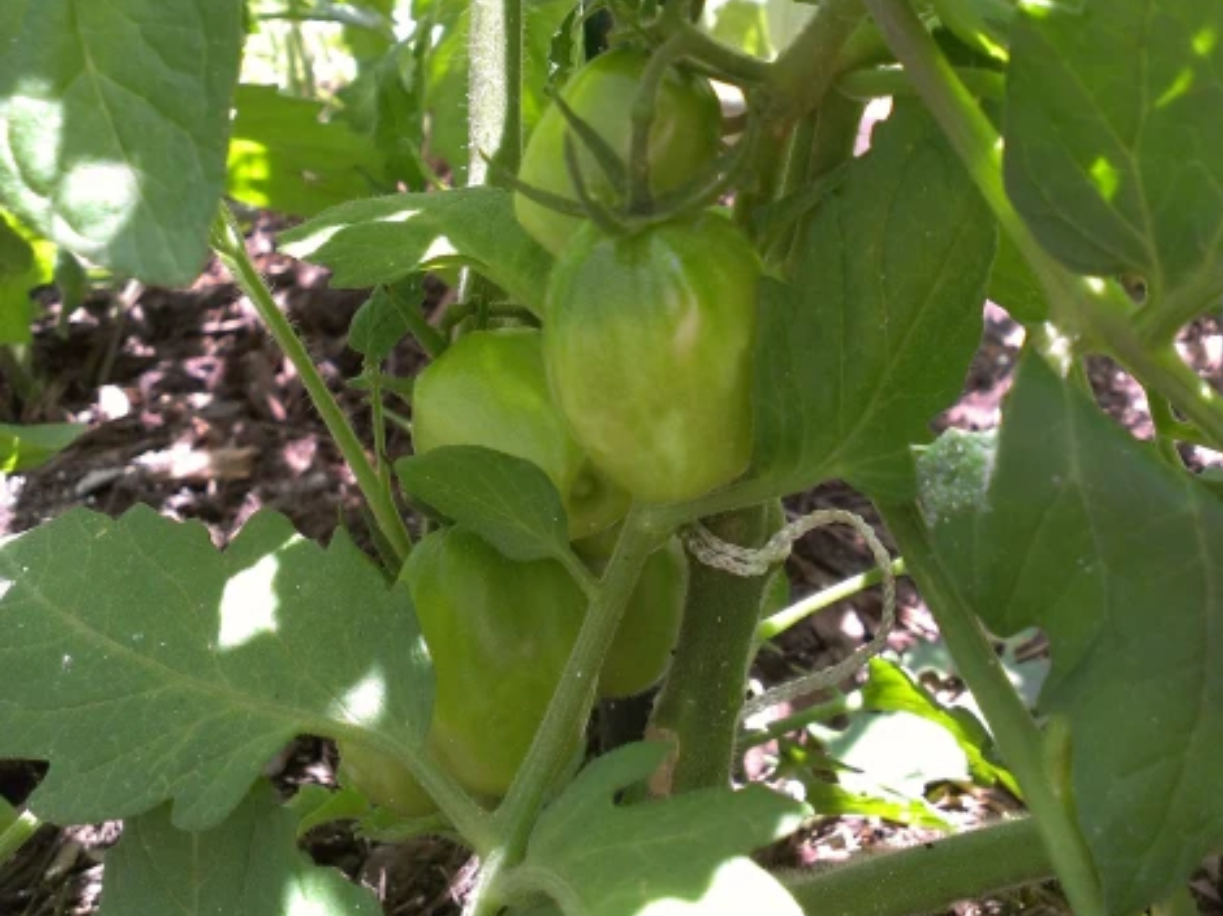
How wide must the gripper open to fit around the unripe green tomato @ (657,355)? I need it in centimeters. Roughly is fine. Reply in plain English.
About 4 centimetres across.
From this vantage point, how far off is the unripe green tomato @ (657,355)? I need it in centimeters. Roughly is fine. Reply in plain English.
It's 45 centimetres away.
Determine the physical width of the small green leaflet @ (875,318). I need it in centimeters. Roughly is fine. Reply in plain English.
Around 4 centimetres, I'd say.
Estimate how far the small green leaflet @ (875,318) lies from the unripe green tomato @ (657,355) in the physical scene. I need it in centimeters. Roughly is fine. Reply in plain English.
4 centimetres
